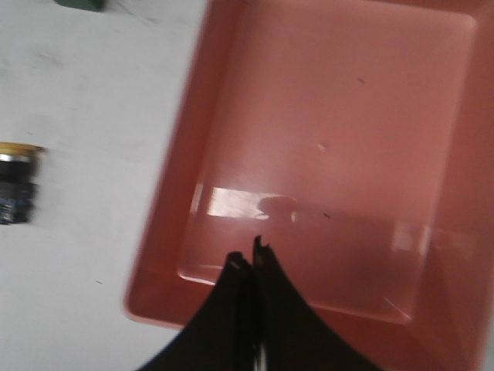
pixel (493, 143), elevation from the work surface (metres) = 0.064
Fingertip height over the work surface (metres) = 0.242
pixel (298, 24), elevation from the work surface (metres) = 0.000
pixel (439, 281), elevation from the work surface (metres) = 0.039
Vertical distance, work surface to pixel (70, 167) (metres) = 0.000
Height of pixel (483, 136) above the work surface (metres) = 0.050
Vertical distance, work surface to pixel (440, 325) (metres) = 0.059
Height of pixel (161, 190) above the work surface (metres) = 0.099
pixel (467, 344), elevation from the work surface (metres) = 0.096
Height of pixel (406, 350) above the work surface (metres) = 0.065
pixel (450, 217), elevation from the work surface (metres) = 0.030
